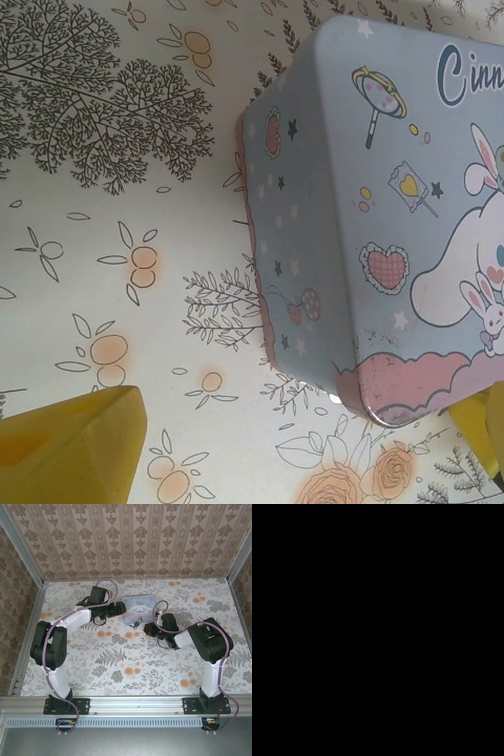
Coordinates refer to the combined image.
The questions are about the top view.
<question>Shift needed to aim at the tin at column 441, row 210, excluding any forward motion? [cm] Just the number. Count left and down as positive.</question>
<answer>[-4.3, -2.4]</answer>
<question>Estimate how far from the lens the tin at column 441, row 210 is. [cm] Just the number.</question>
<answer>13.9</answer>
